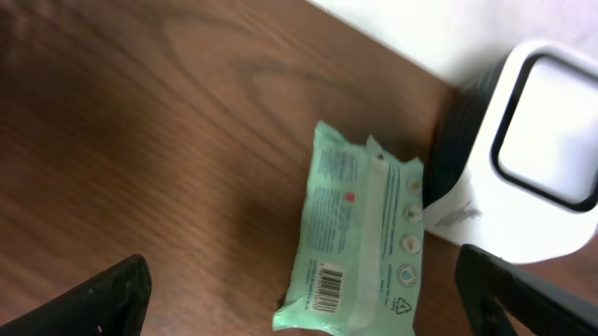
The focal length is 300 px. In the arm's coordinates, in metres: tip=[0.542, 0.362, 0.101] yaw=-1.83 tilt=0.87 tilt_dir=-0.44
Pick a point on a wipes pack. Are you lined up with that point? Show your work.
Wipes pack: at (364, 300)
Where the gripper would land if it went straight down: (262, 289)
Offset right in the picture ≈ 0.065 m
Offset up in the picture ≈ -0.006 m
Picture right, in the arm's axes = (cos(yaw), sin(yaw)) = (cos(-1.83), sin(-1.83)) = (-0.256, -0.967)
Picture up, in the arm's axes = (-sin(yaw), cos(yaw)) = (0.967, -0.256)
Move = offset right × picture right + offset up × picture up = 0.065 × (-0.256, -0.967) + (-0.006) × (0.967, -0.256) = (-0.022, -0.061) m
New position = tip + move = (0.542, 0.362) + (-0.022, -0.061) = (0.520, 0.301) m
Length of the move = √((-0.022)² + (-0.061)²) = 0.065 m
Lined up (within 0.02 m)? 0.065 ≥ 0.02, so no
